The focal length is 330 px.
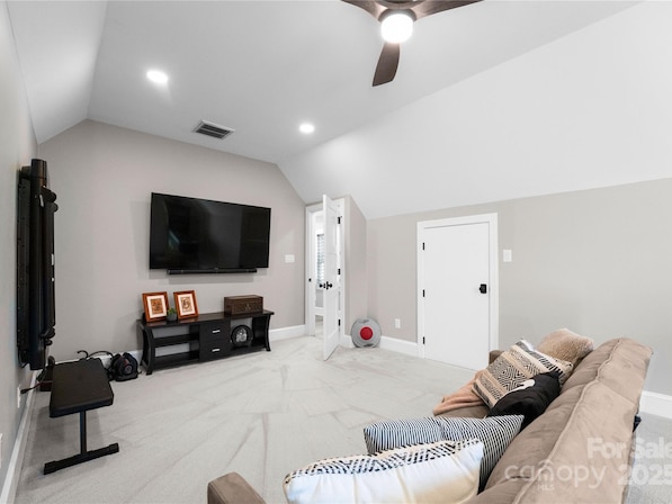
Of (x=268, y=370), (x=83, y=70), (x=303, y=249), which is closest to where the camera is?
(x=83, y=70)

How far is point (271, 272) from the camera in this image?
528cm

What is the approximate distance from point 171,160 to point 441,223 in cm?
363

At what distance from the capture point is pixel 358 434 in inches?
94.1

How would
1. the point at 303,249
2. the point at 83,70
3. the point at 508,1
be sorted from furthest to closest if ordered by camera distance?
the point at 303,249 > the point at 83,70 > the point at 508,1

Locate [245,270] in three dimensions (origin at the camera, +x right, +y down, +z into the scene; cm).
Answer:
(-135, 28, 493)

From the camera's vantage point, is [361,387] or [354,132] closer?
[361,387]

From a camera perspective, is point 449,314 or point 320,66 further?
point 449,314

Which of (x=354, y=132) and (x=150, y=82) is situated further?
(x=354, y=132)

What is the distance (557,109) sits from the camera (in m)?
2.66

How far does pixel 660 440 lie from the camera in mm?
2303

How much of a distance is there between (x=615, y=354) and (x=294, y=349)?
3974 millimetres

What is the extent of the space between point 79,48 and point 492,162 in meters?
3.57

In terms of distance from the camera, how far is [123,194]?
4014 mm

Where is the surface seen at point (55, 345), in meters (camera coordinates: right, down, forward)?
(-3.00, 1.01, 3.57)

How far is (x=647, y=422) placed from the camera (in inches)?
101

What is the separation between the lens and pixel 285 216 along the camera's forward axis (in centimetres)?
549

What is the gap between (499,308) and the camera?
3.62m

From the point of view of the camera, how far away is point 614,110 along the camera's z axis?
2.47 metres

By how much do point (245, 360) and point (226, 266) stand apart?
1336 millimetres

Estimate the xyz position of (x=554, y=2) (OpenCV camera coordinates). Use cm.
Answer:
(133, -152, 196)

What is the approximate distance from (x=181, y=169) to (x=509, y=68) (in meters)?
3.95

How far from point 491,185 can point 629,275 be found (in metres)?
1.48
